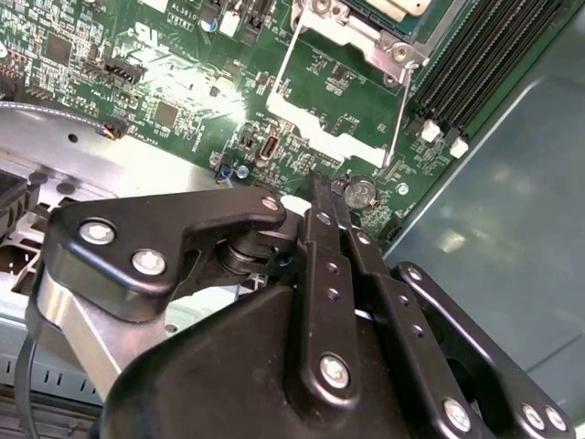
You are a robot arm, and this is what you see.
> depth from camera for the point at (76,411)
20.7 centimetres or so.
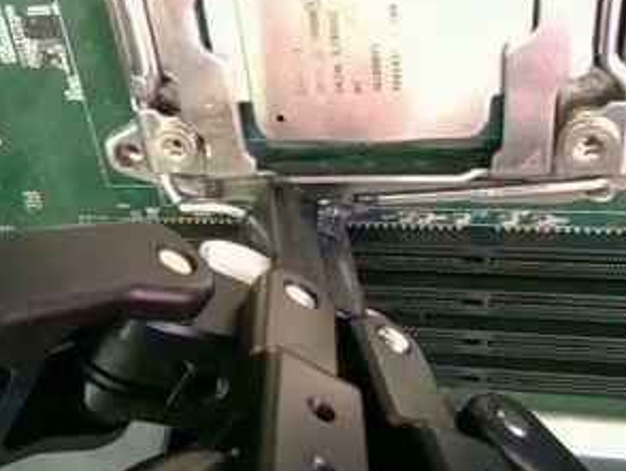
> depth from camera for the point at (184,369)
11.1 centimetres or so.
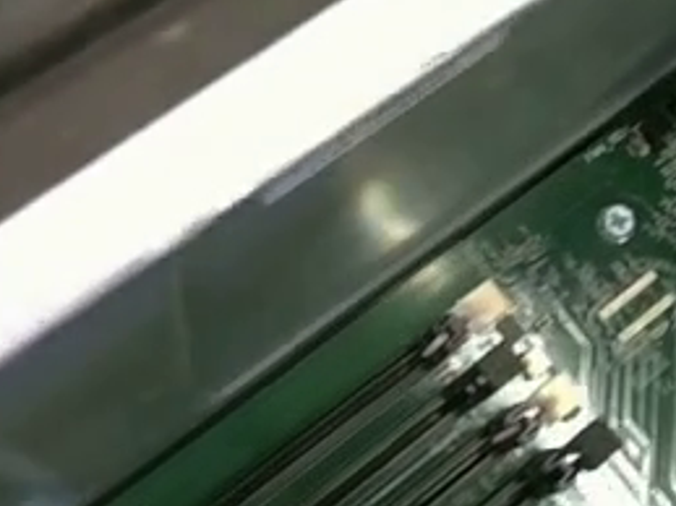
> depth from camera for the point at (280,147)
9.4 centimetres or so.
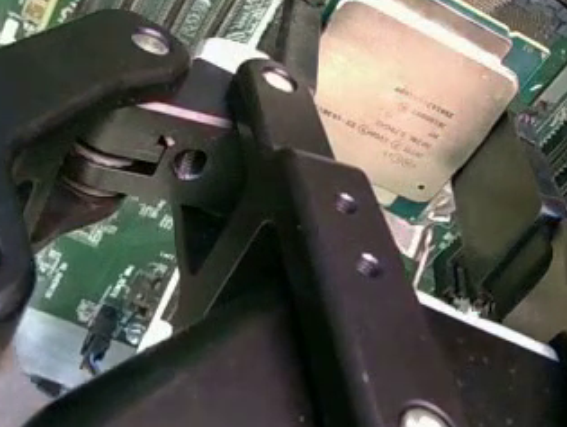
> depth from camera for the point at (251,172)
9.6 centimetres or so.
